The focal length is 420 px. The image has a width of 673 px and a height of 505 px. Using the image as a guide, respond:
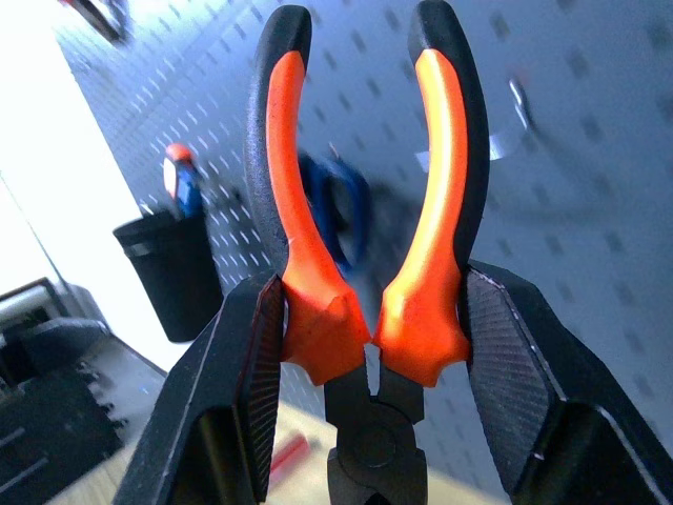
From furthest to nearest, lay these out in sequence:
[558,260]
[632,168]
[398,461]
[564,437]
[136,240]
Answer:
[136,240] > [558,260] > [632,168] > [398,461] > [564,437]

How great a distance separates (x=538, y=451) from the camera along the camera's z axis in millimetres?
63

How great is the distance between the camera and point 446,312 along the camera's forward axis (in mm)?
86

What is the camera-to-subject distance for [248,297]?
0.08 meters

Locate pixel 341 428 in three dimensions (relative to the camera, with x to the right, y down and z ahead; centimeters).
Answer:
(0.3, 3.7, 8.6)

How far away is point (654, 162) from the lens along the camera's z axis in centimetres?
15.8

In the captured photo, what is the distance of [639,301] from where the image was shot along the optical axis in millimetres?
186

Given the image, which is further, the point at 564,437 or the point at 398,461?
the point at 398,461

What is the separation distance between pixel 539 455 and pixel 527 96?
15.9 cm

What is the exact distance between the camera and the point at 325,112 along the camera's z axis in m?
0.26

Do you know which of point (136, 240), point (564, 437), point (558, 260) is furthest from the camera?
point (136, 240)

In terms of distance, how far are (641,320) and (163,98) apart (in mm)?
423

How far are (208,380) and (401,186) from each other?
199mm

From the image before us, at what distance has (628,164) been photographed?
0.537ft

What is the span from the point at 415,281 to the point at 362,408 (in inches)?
1.13

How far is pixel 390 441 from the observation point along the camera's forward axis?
0.08m

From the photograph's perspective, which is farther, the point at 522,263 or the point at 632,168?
the point at 522,263

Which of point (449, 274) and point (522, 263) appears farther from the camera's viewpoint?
point (522, 263)

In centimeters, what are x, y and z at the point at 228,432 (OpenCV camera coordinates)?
(-1.5, 2.7, 6.1)

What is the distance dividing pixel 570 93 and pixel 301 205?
0.14 metres

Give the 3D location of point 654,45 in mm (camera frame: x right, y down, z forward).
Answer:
(114, -72, 143)

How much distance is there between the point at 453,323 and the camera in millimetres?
87

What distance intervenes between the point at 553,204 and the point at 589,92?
0.167 feet
